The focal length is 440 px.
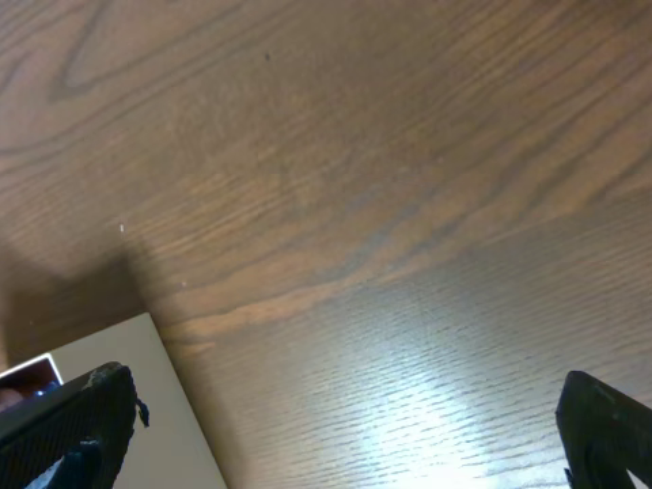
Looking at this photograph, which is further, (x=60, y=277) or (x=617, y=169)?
(x=60, y=277)

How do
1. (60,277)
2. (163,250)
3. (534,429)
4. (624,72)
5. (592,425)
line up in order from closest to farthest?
(592,425), (624,72), (534,429), (163,250), (60,277)

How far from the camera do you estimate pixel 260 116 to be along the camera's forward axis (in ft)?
1.040

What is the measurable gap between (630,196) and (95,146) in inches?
15.36

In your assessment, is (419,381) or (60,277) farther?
(60,277)

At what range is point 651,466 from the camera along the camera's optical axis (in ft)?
0.215

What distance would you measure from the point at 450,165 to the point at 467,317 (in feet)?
0.330

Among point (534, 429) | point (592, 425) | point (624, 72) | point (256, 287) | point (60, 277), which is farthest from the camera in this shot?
point (60, 277)

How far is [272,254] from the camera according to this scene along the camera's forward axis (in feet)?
1.080

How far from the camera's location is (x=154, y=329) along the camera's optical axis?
1.216 ft

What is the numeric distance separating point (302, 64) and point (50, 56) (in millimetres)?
225

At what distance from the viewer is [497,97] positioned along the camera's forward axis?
26.4 centimetres

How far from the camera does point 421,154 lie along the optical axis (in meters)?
0.284

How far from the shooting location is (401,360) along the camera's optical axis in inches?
12.13

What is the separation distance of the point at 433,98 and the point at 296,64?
0.098 metres

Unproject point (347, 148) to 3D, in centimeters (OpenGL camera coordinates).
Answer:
(1.5, 6.5, -30.0)

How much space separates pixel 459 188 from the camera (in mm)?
279

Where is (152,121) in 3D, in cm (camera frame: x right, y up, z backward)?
(-13.5, 9.6, -34.7)

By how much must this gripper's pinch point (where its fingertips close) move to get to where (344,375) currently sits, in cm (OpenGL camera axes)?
(1.1, -6.2, -22.9)

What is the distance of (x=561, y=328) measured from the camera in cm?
27.1

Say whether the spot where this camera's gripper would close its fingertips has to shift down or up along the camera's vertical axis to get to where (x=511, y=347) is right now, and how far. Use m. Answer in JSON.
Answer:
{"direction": "down", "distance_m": 0.032}

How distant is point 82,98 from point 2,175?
0.386 feet

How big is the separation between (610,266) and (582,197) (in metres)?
0.045

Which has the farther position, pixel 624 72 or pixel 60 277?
pixel 60 277

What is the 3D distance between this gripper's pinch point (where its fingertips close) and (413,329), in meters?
0.216

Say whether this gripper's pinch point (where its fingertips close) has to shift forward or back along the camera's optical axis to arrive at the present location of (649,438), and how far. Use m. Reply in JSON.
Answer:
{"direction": "back", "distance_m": 0.030}

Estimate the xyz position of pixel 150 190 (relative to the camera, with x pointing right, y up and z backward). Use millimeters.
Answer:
(-141, 43, -357)
